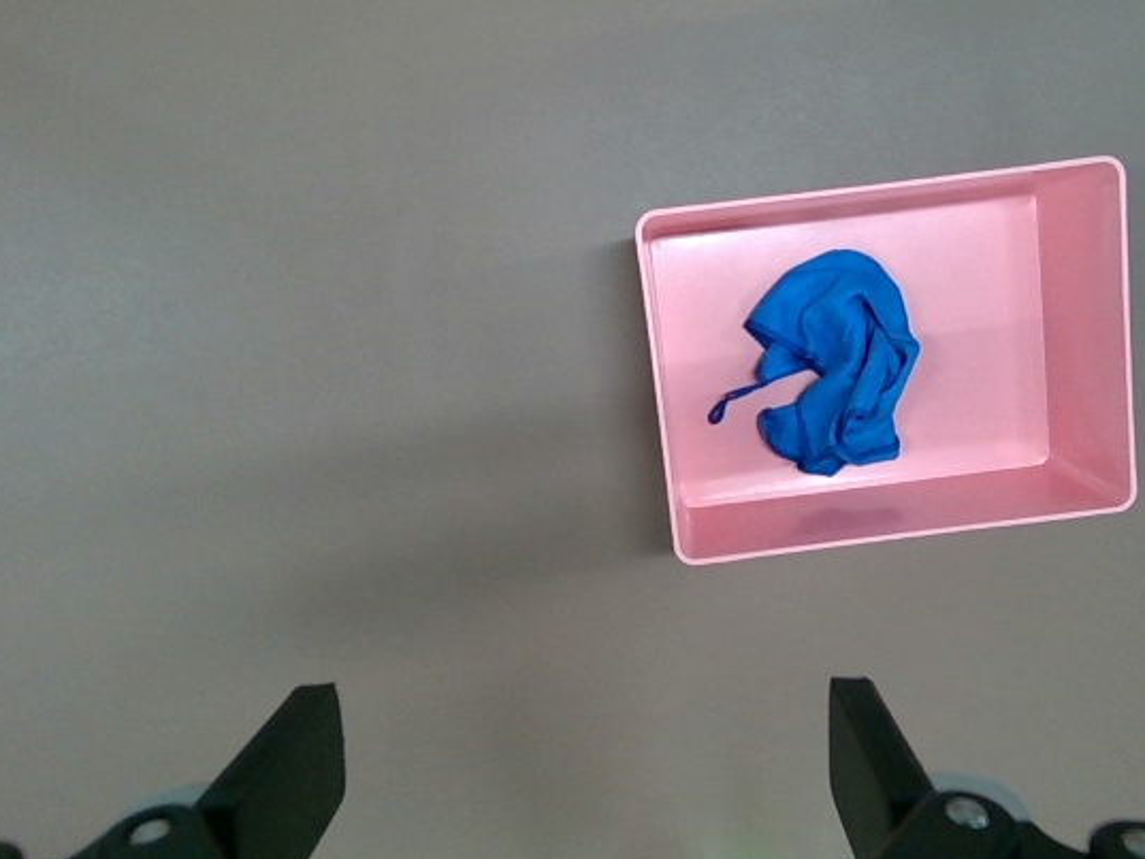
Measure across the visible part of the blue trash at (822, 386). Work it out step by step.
Real span ≈ 16.7 cm
Edge pixels: (793, 461), (873, 259)
Span in the image = √((873 - 793)² + (461 - 259)²) = 217 px
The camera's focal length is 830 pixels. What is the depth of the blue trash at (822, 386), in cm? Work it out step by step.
Distance = focal length · real span / span in the image = 830 · 16.7 / 217 = 63.9 cm
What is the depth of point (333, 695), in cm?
15.3
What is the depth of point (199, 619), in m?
0.683
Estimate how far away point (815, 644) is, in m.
0.690
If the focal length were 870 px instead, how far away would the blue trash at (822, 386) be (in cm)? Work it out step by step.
Distance = focal length · real span / span in the image = 870 · 16.7 / 217 = 67.0 cm
